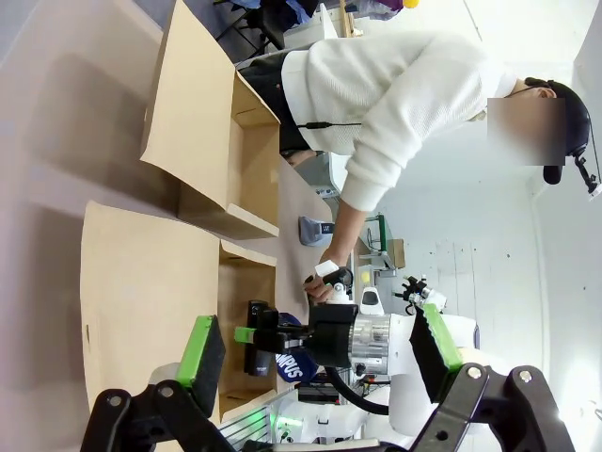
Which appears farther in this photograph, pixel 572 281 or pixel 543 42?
pixel 572 281

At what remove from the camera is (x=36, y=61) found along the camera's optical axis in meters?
0.250

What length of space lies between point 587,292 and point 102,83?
3345 millimetres

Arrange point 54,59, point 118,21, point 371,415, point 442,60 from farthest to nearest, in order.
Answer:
1. point 371,415
2. point 442,60
3. point 118,21
4. point 54,59

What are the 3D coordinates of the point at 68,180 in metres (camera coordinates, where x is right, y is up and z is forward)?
(-0.250, 0.054, 0.304)

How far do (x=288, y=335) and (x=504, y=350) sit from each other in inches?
134.97

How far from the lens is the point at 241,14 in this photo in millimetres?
2244

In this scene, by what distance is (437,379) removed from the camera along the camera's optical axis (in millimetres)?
109

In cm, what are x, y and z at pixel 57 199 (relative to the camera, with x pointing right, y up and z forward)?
(-25.3, 3.3, 29.1)

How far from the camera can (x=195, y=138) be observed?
0.369 meters

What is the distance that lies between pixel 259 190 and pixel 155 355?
410mm

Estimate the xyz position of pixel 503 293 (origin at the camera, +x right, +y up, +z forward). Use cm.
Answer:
(214.0, -65.8, 312.7)

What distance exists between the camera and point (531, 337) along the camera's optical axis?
2.849m

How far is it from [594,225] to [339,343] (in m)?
2.951

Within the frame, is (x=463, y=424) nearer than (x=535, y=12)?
Yes

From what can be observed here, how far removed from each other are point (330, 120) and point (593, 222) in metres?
2.743

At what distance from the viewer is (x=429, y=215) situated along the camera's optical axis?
371.9 centimetres

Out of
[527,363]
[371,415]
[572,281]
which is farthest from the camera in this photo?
[527,363]

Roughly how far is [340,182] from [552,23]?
2.301 metres

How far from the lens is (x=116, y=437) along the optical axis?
0.241ft

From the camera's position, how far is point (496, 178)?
3432mm

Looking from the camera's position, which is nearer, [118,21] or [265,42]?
[118,21]

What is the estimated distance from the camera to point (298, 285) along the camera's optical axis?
92.1cm
